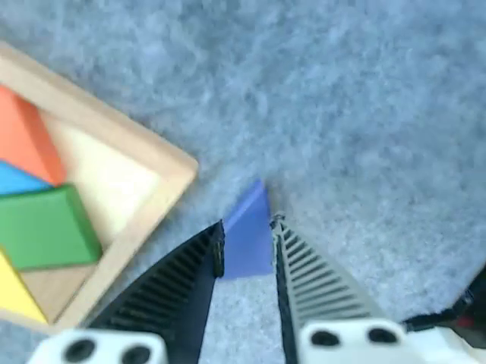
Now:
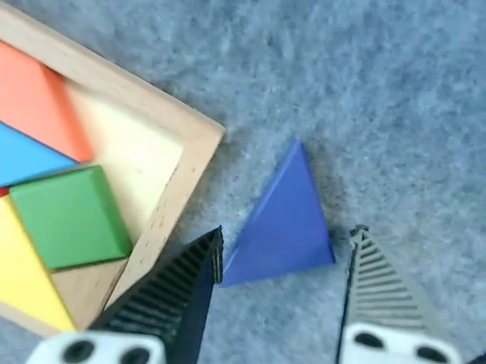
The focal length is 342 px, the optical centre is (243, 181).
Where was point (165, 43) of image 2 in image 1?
[146, 84]
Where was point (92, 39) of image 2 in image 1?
[68, 69]
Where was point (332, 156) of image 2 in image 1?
[288, 192]
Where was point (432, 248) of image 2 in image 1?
[355, 260]
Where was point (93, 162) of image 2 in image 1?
[65, 180]
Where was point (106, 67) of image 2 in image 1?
[86, 105]
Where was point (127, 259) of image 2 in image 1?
[96, 263]
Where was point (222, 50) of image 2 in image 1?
[202, 98]
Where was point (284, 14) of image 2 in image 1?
[263, 76]
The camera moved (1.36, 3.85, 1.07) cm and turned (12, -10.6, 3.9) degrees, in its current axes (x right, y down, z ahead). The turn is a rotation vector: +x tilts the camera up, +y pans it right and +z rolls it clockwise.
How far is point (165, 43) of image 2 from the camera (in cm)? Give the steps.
Same point in image 1: (146, 84)
Lens distortion: small
With the camera's turn undone = (146, 84) rotated by (-12, 10.6, -3.9) degrees = (210, 164)
Disparity in y = 164 - 43 = 121 px
Pixels from centre = 164 - 181 = -17 px
Depth = (focal length × move down - pixels from centre × move ahead) / disparity = (342 × 3.85 - (-17) × 1.07) / 121 = (1316.7 - (-18.19)) / 121 = 1334.89 / 121 = 11.0 cm
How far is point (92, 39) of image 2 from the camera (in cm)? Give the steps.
Same point in image 1: (68, 69)
Lens distortion: small
With the camera's turn undone = (68, 69) rotated by (-12, 10.6, -3.9) degrees = (143, 158)
Disparity in y = 158 - 39 = 119 px
Pixels from centre = 158 - 181 = -23 px
Depth = (focal length × move down - pixels from centre × move ahead) / disparity = (342 × 3.85 - (-23) × 1.07) / 119 = (1316.7 - (-24.61)) / 119 = 1341.31 / 119 = 11.3 cm
